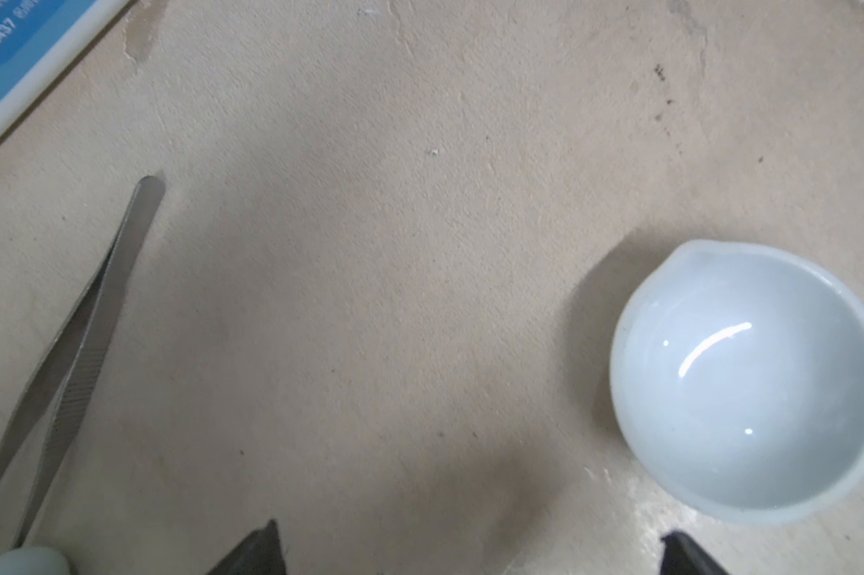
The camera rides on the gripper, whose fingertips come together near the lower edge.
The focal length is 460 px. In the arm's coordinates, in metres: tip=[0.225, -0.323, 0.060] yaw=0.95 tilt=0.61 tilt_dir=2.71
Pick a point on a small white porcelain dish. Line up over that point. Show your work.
Small white porcelain dish: at (749, 385)
Spot straight below the gripper: (484, 497)
Offset right in the picture: about 0.075 m
Offset up in the picture: about 0.033 m
Picture right, in the arm's axes = (cos(yaw), sin(yaw)) = (cos(0.95), sin(0.95)) = (0.582, 0.813)
Picture up, in the arm's axes = (-sin(yaw), cos(yaw)) = (-0.813, 0.582)
Move = offset right * picture right + offset up * picture up = 0.075 * (0.582, 0.813) + 0.033 * (-0.813, 0.582) = (0.017, 0.080) m
New position = tip + move = (0.225, -0.323) + (0.017, 0.080) = (0.242, -0.243) m
Distance to move = sqrt(0.017^2 + 0.080^2) = 0.082 m
Lined up to begin with (within 0.02 m)? 0.082 >= 0.02, so no
